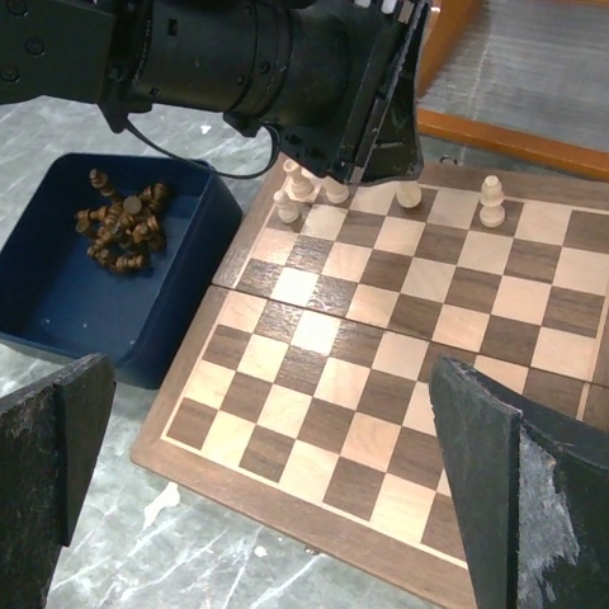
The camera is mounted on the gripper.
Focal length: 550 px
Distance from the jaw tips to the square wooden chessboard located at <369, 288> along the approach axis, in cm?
17.7 centimeters

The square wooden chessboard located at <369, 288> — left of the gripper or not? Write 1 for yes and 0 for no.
0

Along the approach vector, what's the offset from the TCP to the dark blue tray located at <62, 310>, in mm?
239 millimeters

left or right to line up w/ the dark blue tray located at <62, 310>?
left

